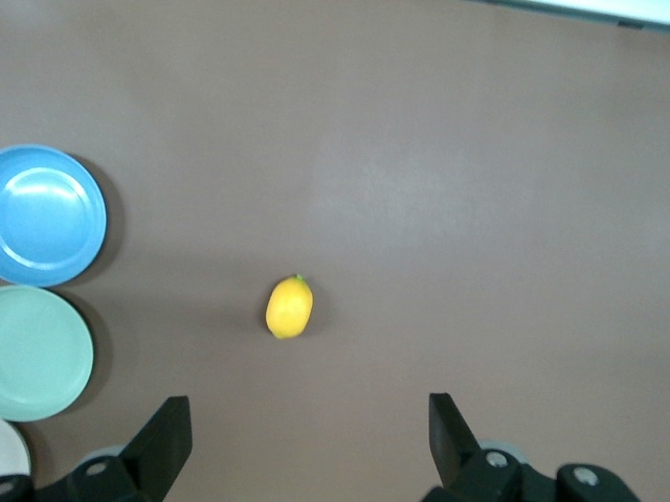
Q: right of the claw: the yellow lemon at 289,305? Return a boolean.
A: false
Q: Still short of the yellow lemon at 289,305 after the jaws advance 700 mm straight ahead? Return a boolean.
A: false
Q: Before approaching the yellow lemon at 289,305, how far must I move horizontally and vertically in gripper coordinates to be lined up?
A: left 51 mm and down 56 mm
